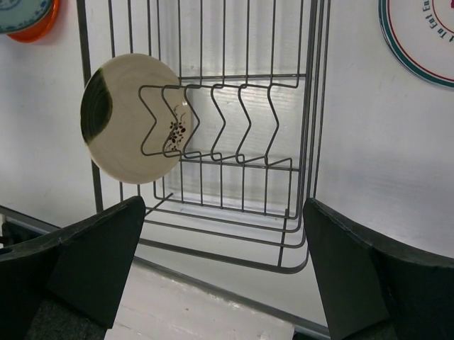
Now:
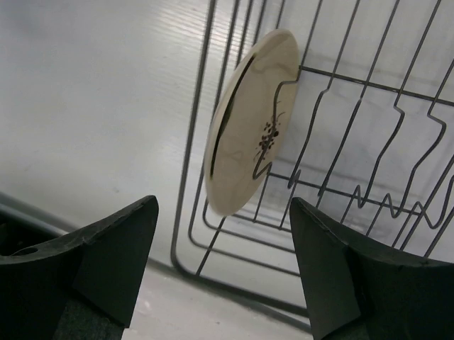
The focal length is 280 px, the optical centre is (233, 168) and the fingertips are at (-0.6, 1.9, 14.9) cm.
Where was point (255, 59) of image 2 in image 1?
[103, 73]
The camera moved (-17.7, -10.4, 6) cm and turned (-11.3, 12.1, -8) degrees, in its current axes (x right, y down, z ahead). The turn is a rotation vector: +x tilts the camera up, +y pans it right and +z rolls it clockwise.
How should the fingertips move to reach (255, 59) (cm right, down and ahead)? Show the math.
Match in image 1: (103, 73)
Lens distortion: small
Corrected for the turn = (103, 73) rotated by (11.3, -12.1, 8) degrees = (25, -41)
Shift in x = 25 - 255 = -230 px
Pixels from centre = 25 - 233 = -208 px
Depth = (focal length · move right - pixels from centre · move ahead) / shift = (280 · (-17.7) - (-208) · 6) / (-230) = (-4956 - (-1248)) / (-230) = -3708 / (-230) = 16.1 cm
Right of the camera = (x - centre x) · depth / focal length = (255 - 233) · 16.1 / 280 = 1.3 cm
Down from the camera = (y - centre y) · depth / focal length = (59 - 168) · 16.1 / 280 = -6.3 cm
Offset = (right, down, depth) - fingertips = (1.3, -6.3, 16.1) - (-0.6, 1.9, 14.9) = (1.9, -8.2, 1.2) cm
Would the fingertips close on that exact spot? no
